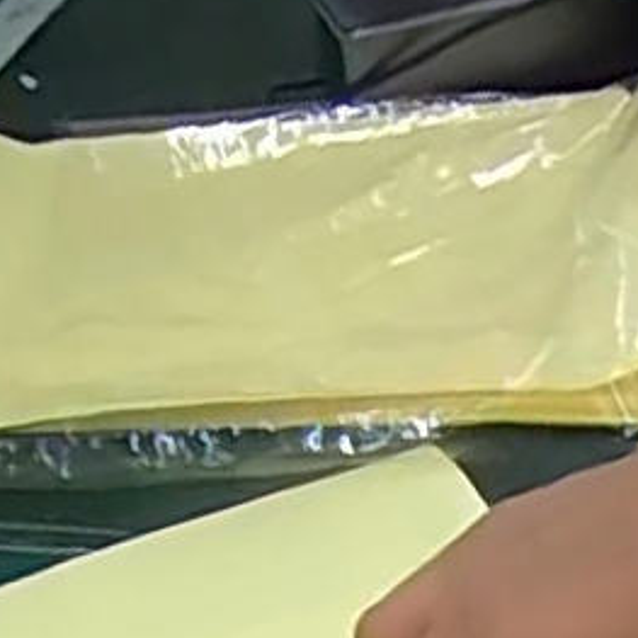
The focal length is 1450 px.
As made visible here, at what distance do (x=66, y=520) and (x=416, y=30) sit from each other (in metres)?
0.27

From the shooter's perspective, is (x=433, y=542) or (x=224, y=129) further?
(x=224, y=129)

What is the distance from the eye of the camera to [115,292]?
1.645 feet

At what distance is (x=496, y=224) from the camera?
51.6cm

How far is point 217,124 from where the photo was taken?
0.58 m

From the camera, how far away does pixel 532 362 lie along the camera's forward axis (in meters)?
0.42

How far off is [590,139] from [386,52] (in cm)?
9.6

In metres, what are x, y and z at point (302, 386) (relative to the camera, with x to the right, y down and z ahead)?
(-0.005, 0.021, 0.444)

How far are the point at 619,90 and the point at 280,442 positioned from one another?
233mm

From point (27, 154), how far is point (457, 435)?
0.821ft

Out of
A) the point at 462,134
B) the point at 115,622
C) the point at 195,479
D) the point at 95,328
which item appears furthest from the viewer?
the point at 462,134

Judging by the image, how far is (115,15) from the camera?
2.787 feet

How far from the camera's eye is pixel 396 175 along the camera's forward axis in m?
0.55

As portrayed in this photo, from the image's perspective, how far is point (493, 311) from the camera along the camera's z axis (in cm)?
46.1

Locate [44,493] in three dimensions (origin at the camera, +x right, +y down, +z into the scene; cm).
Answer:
(-7.9, 5.1, 42.1)

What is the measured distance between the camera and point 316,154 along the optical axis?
574 millimetres

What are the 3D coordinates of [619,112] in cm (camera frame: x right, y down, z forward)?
(11.3, -7.7, 55.4)

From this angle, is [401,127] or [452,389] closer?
[452,389]

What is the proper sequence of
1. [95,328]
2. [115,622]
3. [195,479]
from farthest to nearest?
[95,328]
[195,479]
[115,622]

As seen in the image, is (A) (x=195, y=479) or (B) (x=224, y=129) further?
(B) (x=224, y=129)

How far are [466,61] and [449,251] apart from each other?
0.373 ft

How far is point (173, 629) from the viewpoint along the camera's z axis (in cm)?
38.1

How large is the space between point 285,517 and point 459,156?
199 mm
